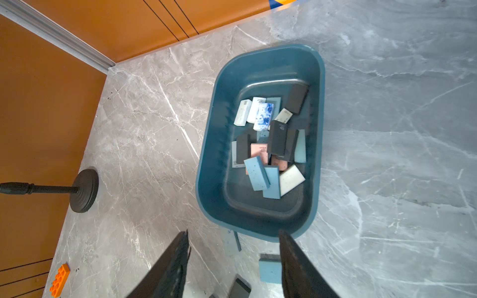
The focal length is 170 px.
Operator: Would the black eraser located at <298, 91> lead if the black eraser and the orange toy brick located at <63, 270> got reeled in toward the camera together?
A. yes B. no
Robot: A
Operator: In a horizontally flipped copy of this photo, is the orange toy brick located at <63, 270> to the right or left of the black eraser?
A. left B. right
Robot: B
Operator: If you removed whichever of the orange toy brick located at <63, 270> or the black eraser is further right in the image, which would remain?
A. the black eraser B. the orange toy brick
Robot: B
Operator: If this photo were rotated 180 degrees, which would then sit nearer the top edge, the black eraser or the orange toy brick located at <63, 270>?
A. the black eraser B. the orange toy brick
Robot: B
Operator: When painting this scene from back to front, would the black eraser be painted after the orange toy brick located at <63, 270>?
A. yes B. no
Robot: A
